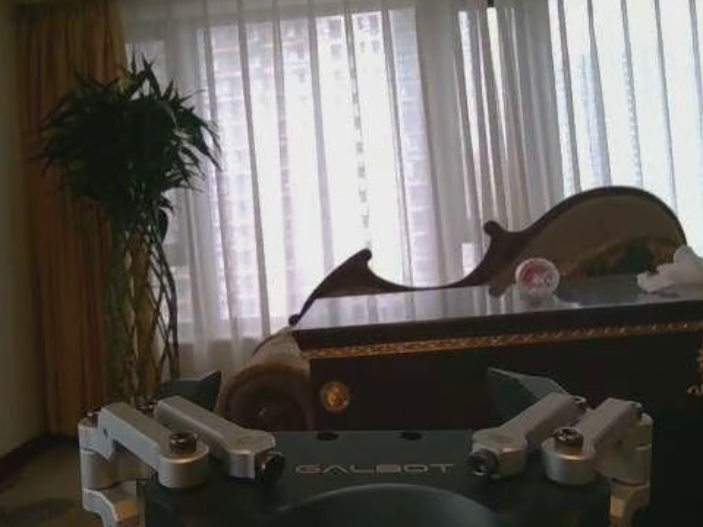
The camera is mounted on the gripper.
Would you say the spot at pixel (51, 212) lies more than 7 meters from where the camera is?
no
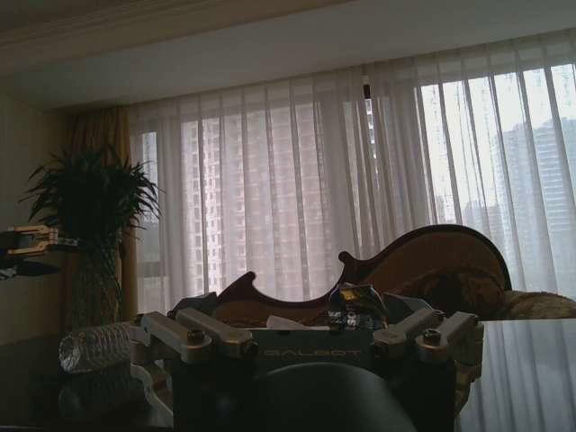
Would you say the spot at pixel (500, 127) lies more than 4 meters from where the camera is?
no
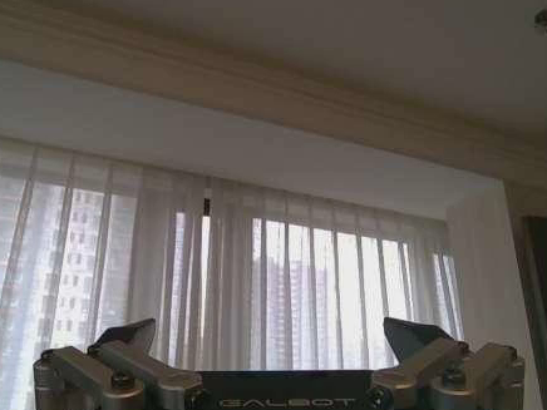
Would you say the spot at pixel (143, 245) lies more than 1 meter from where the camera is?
yes
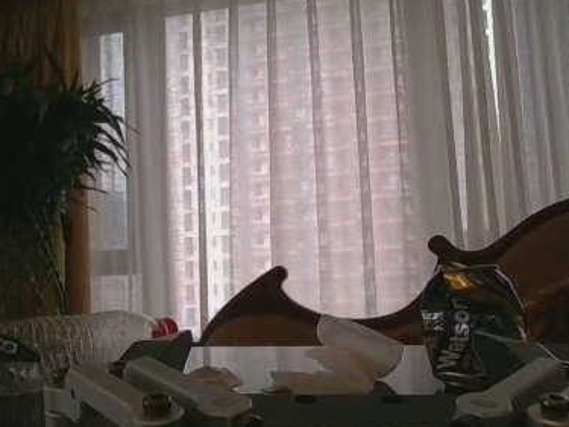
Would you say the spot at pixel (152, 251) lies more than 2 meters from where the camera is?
yes
